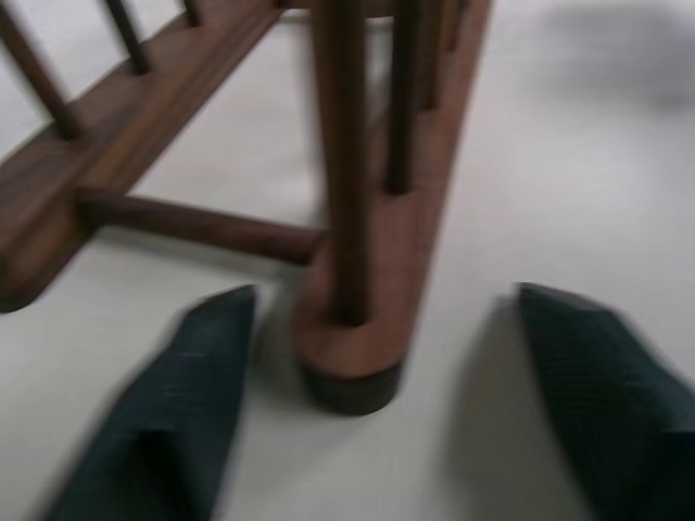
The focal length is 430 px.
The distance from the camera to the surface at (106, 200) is 5 inches.
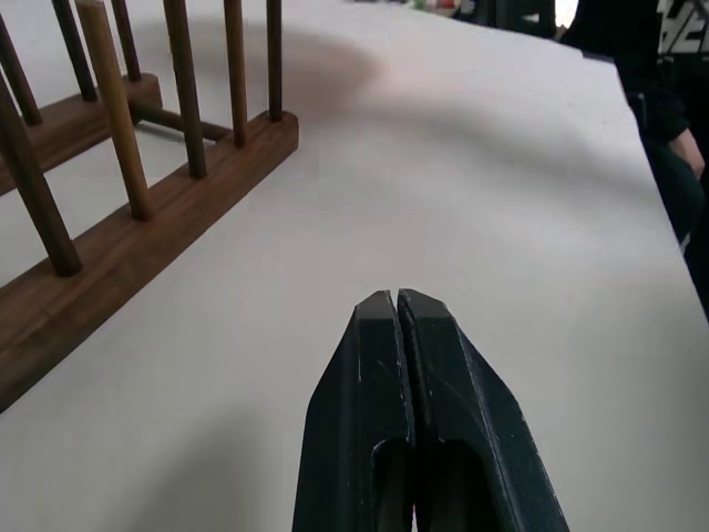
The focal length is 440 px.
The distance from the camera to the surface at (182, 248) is 8 inches.
